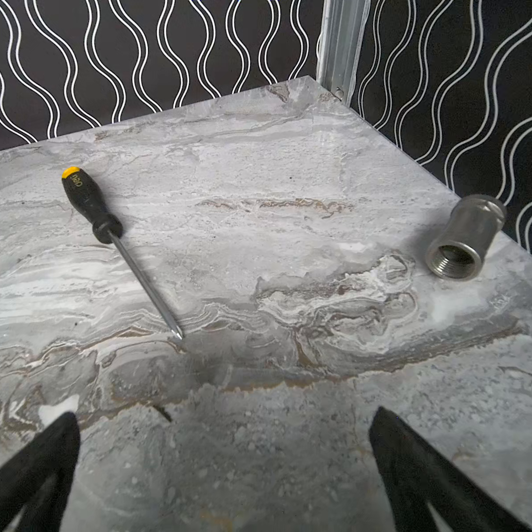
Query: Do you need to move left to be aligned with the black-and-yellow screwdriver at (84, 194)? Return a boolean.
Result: True
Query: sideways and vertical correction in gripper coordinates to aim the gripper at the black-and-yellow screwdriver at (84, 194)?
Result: Left: 4.8 in / up: 0.9 in.
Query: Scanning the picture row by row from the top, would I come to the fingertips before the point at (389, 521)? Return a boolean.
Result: True.
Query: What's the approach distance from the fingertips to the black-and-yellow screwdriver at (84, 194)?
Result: About 7.0 in.
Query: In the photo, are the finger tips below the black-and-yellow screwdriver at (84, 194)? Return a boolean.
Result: True.
